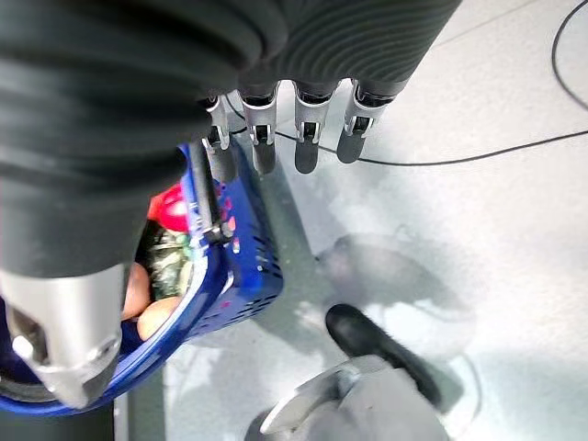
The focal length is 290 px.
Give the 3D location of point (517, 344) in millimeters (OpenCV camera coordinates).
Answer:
(372, 166, 458)

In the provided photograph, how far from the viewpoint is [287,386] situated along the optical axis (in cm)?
55.3

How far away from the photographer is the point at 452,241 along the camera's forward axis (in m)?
0.52

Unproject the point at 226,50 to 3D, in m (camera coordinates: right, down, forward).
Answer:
(-0.010, -0.036, 0.056)

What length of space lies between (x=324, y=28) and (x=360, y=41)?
12mm

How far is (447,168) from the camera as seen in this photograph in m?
0.55

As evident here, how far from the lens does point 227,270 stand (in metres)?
0.23

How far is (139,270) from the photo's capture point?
16.61 inches

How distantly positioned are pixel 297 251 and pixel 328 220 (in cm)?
9.1

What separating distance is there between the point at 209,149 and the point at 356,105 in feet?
0.26

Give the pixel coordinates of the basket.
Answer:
(234,266)

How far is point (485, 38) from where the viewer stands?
0.59 metres

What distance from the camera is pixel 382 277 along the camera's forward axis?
1.775ft

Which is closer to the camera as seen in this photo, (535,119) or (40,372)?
(40,372)

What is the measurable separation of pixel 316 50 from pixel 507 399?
0.58 meters

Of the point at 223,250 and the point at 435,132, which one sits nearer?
the point at 223,250

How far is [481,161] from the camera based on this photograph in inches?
21.02

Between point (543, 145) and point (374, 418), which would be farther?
point (543, 145)
